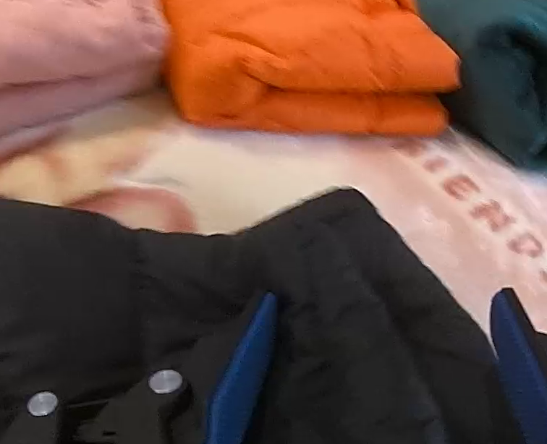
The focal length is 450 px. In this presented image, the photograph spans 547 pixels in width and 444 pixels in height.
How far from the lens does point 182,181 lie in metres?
0.291

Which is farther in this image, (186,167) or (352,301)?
(186,167)

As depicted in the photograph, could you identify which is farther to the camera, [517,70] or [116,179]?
[517,70]

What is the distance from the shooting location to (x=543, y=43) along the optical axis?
313mm

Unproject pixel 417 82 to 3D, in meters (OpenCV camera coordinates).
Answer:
(0.111, -0.111, 0.324)

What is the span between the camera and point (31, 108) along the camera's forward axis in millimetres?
285

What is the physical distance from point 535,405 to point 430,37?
32.0 cm

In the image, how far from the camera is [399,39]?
0.309 meters

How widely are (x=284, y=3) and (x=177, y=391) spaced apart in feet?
0.997

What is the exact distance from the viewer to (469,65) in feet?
1.082

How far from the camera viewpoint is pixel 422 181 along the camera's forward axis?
327 mm

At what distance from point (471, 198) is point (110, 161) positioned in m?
0.270

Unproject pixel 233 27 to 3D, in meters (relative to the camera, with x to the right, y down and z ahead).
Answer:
(-0.034, -0.138, 0.299)

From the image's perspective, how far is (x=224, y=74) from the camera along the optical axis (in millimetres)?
290

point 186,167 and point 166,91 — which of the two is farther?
point 166,91

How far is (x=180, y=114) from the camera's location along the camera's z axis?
328mm

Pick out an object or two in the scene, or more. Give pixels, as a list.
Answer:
- black quilted puffer jacket (109, 302)

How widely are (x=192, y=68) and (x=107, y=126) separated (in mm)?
77
